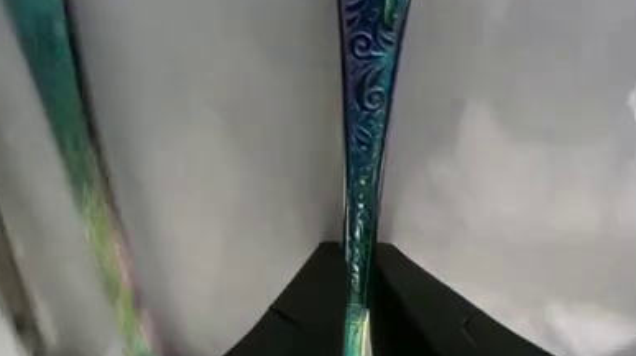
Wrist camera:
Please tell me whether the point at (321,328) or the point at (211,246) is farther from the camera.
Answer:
the point at (211,246)
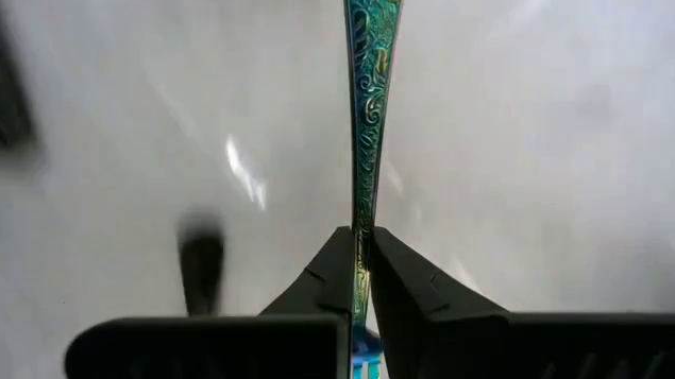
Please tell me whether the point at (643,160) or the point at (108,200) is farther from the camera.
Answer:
the point at (643,160)
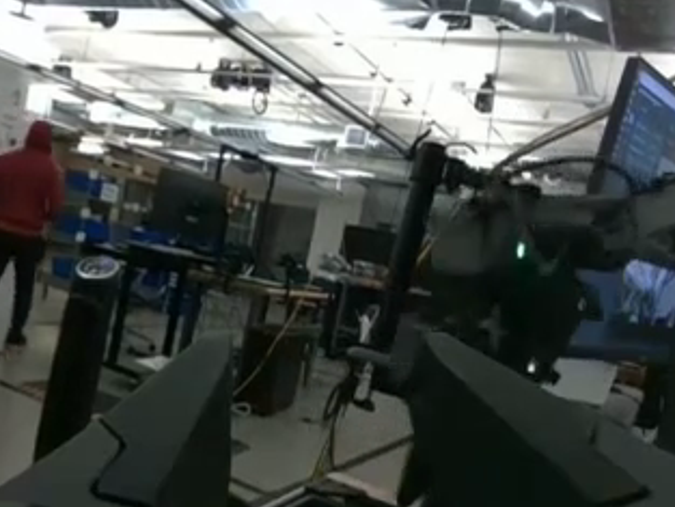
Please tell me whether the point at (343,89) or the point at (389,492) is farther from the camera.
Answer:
the point at (343,89)
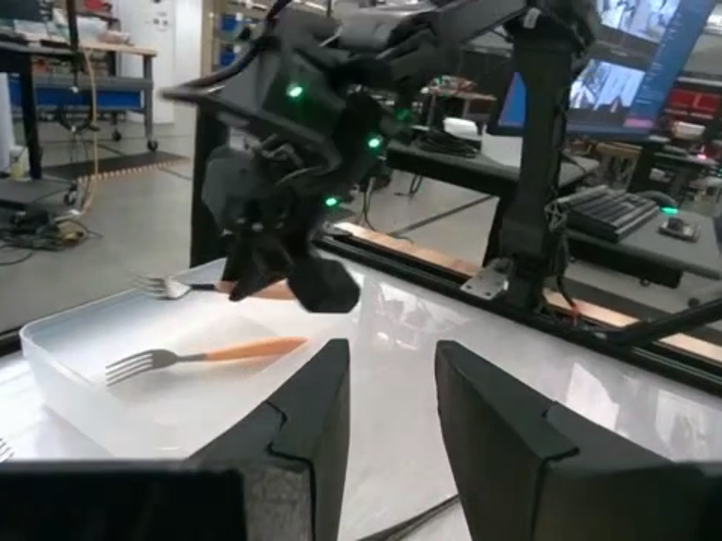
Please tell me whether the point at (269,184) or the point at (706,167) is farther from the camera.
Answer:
the point at (706,167)
